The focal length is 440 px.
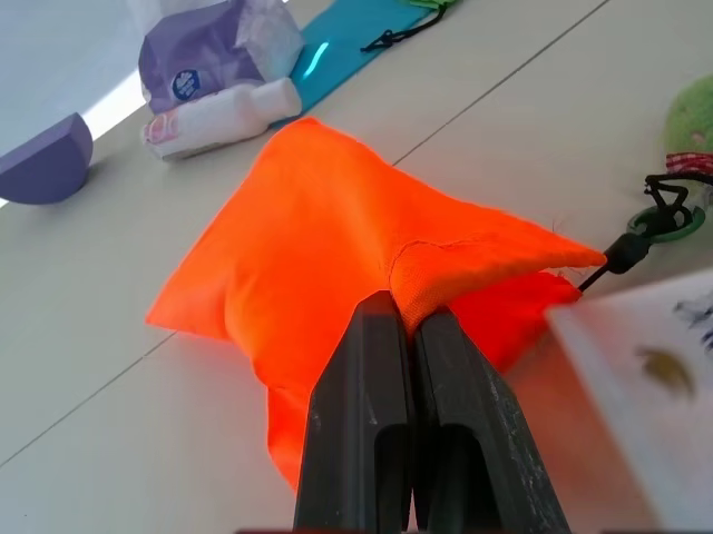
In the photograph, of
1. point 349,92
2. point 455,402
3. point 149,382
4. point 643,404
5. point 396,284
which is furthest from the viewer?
point 349,92

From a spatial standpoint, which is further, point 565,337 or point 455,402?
point 565,337

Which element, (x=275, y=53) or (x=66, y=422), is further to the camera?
(x=275, y=53)

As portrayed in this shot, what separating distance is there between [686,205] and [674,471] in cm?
9.1

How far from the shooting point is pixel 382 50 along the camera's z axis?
34.2 cm

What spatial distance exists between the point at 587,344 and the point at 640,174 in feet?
0.263

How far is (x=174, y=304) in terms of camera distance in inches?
8.34

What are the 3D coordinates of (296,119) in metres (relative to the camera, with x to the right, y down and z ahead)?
(-0.045, -0.114, 0.332)

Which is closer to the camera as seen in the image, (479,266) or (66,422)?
(479,266)

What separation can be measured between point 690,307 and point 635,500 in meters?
0.062

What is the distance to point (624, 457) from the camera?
0.118 metres

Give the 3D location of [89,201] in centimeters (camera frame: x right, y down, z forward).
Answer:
(-25.2, -6.5, 41.4)

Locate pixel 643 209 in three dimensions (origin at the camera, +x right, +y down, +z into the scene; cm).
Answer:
(10.4, -2.2, 15.9)

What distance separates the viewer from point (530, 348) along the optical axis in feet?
0.467

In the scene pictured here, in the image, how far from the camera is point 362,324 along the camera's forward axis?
0.077m

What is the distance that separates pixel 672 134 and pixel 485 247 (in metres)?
0.124

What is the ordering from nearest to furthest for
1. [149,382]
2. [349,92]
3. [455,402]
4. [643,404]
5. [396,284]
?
[455,402], [396,284], [643,404], [149,382], [349,92]

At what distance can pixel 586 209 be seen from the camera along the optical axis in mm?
172

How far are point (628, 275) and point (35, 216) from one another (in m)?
0.530

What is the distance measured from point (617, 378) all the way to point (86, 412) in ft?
0.794

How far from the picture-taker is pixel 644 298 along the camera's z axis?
142 mm

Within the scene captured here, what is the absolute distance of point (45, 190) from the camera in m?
0.434

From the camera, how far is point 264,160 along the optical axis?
0.230 m
